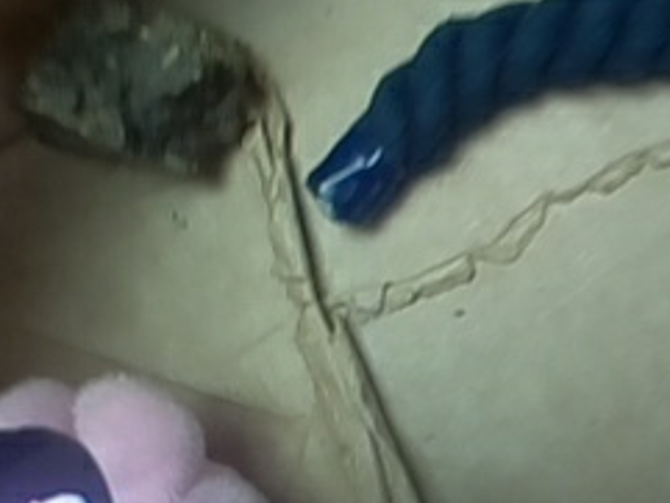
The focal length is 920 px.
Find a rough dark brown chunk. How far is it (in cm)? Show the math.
Pixel: (140, 73)
Endpoints: (40, 52), (251, 123)
Span in the image = √((251 − 40)² + (123 − 52)²) = 223 px
Physical span ≈ 3.8 cm
Depth = focal length × physical span ÷ span in the image = 920 × 3.8 ÷ 223 = 15.7 cm
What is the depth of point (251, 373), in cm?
16.3
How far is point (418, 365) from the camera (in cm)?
16.1
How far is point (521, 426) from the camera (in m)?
0.157
